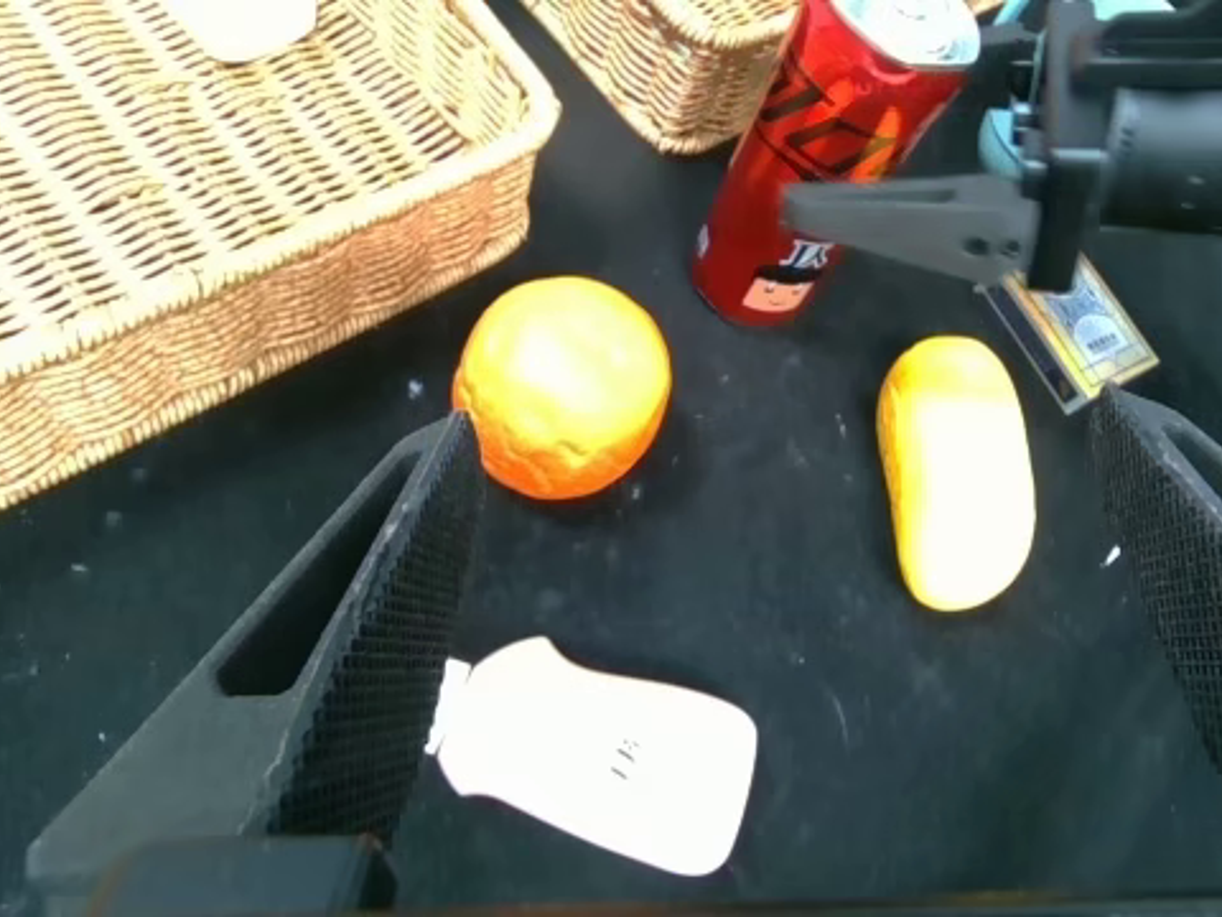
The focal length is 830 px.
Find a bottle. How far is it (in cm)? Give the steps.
Pixel: (599, 750)
Edge pixels: (564, 831), (619, 675)
Apparent size = sqrt((619 - 564)^2 + (831 - 675)^2) = 165 px
Actual size: about 4.8 cm
Depth = focal length * actual size / apparent size = 830 * 4.8 / 165 = 24.1 cm
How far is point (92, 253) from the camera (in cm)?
27.8
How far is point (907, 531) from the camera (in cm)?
32.8
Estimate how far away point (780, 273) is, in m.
0.333
